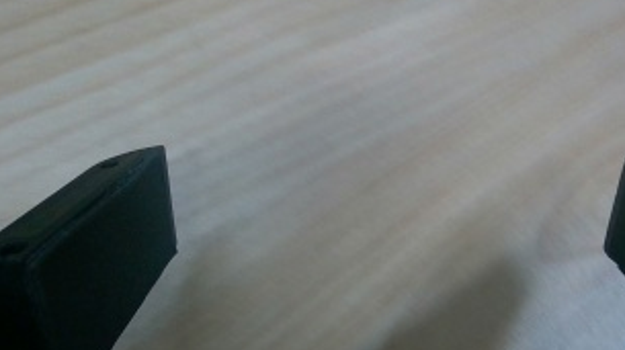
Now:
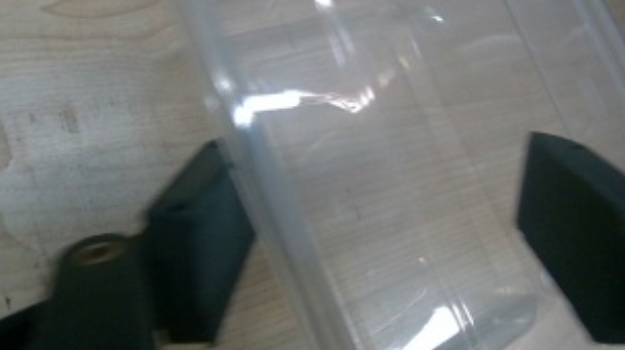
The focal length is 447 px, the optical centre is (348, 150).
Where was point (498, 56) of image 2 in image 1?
out of view
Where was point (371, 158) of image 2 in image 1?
out of view
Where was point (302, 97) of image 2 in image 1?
out of view
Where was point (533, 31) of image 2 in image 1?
out of view
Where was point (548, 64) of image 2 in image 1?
out of view
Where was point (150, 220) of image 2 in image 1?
on the gripper
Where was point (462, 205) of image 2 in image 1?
out of view
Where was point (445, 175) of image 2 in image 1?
out of view
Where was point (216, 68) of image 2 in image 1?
out of view
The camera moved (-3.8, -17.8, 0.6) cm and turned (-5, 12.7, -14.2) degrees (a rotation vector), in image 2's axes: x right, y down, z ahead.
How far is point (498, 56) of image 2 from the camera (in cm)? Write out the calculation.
In image 1: out of view, so can't triangulate
Estimated depth: about 19.4 cm
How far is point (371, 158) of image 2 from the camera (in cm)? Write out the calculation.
In image 1: out of view, so can't triangulate
Estimated depth: about 15.7 cm
